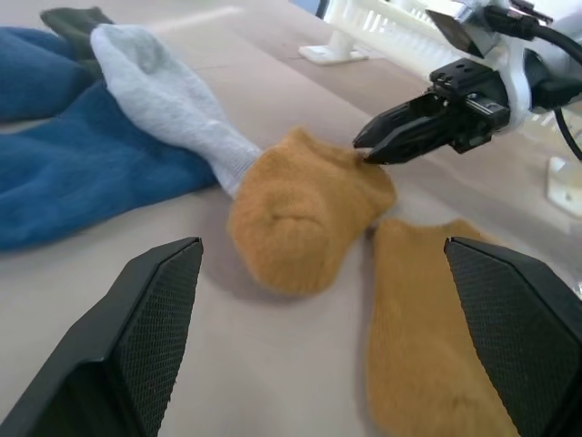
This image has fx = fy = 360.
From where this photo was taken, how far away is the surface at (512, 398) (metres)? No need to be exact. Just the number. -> 0.07
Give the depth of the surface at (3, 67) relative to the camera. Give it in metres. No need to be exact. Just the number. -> 0.19
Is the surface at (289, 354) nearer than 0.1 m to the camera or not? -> no
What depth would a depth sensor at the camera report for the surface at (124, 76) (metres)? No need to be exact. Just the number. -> 0.21
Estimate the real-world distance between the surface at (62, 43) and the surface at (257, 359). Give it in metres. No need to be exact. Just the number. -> 0.25
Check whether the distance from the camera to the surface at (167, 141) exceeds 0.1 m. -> yes
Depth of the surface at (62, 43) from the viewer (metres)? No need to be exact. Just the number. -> 0.24
